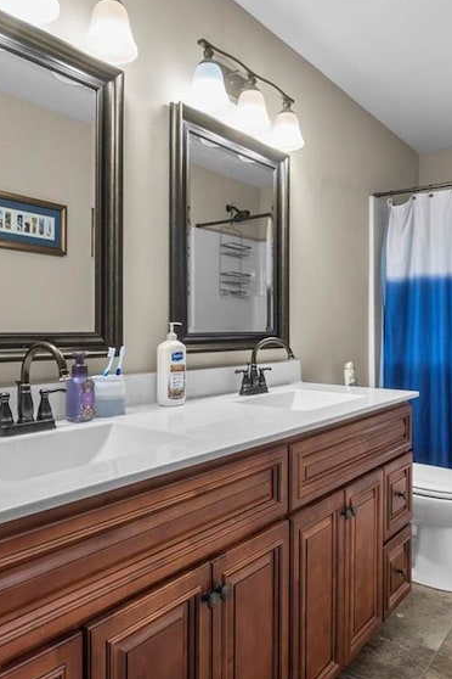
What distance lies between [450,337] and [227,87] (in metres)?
1.74

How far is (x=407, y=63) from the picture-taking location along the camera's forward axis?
2486mm

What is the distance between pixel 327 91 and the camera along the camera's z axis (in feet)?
8.59

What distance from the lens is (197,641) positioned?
1.03 meters

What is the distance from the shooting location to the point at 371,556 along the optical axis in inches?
67.5

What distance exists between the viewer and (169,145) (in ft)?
5.71

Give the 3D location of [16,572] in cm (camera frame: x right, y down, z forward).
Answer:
(-28, 32, 73)

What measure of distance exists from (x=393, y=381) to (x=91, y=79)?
89.0 inches

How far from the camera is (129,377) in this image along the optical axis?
1583 mm

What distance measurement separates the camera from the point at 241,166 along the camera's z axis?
2043mm

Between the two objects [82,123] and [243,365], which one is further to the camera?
[243,365]

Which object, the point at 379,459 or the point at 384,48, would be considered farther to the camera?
the point at 384,48

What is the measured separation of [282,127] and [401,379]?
1.58 metres

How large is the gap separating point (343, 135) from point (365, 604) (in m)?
2.16

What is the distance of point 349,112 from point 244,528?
7.77 ft

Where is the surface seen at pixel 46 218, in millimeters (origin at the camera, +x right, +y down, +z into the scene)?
(-463, -313, 1392)

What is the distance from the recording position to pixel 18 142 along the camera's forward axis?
133 centimetres

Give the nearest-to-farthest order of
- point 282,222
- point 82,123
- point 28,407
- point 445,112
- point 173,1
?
point 28,407
point 82,123
point 173,1
point 282,222
point 445,112

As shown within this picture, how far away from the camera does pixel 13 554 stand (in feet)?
2.36

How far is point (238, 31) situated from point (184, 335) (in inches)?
46.9

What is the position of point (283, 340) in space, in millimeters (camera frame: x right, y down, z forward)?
(243, 2, 2264)

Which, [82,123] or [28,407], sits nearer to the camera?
[28,407]

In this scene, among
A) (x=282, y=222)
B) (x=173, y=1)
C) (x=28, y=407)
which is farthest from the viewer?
(x=282, y=222)
